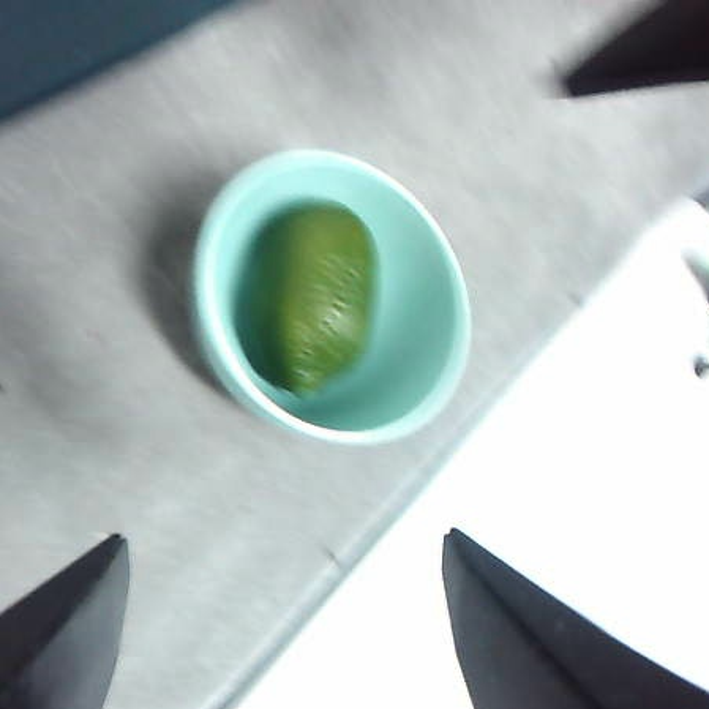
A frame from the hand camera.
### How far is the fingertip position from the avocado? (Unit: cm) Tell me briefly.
Close to 18.1 centimetres.

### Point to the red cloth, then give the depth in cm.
I can't see the red cloth here.

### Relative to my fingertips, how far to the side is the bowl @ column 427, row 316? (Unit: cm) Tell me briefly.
Around 6.2 centimetres to the right.

